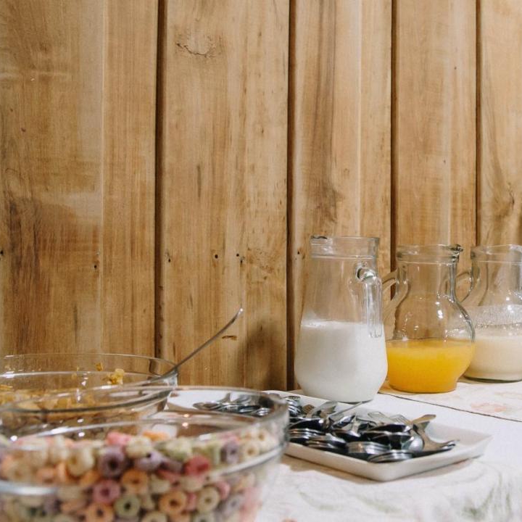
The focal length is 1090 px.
nearer item, the white rectangular tray seen at x=402, y=467 vs the spot at pixel x=406, y=133	The white rectangular tray seen at x=402, y=467.
real distance the spot at pixel x=406, y=133 to the white rectangular tray seen at x=402, y=467	0.80 meters.
relative depth the spot at pixel x=499, y=43 wrt the spot at pixel x=167, y=87	0.53 meters.
the spot at pixel x=196, y=7 depth (from camera)	1.51 meters.
real distance the spot at pixel x=167, y=87 to the spot at pixel x=499, y=43	0.73 meters.
